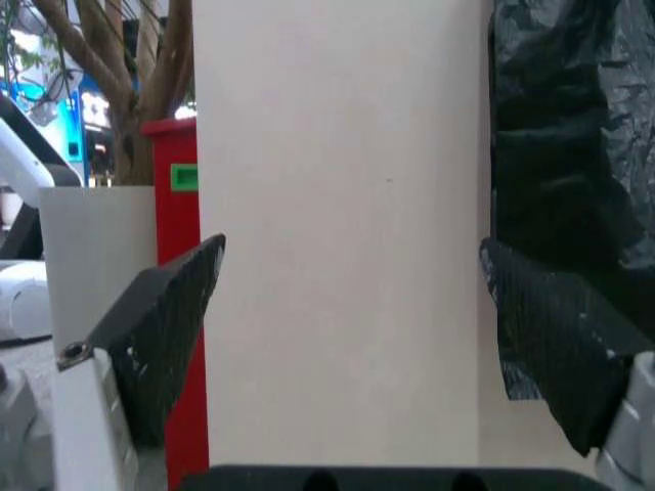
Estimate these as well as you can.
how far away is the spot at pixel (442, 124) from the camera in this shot roughly 16.7 in
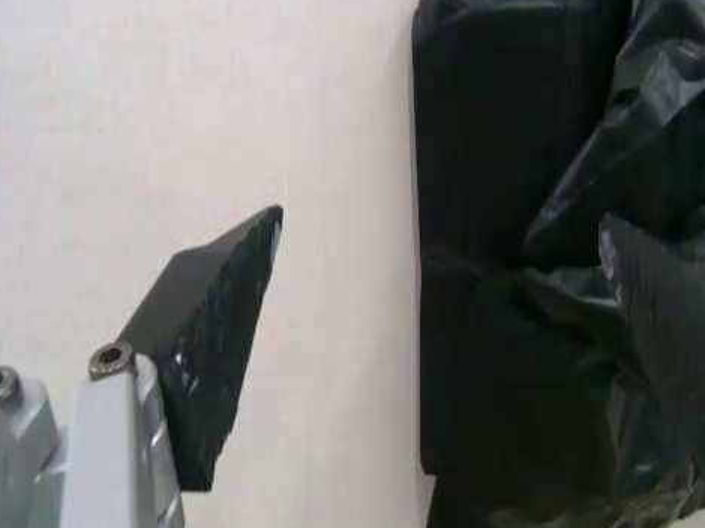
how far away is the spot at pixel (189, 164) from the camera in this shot roughly 11.3 in
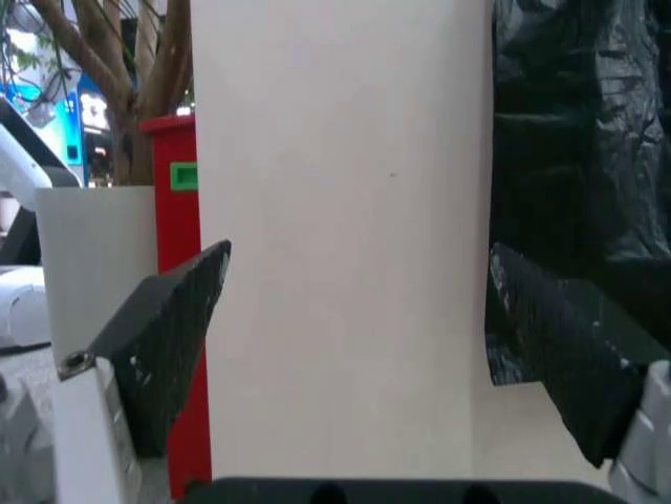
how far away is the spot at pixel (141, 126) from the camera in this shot roughly 24.6 in
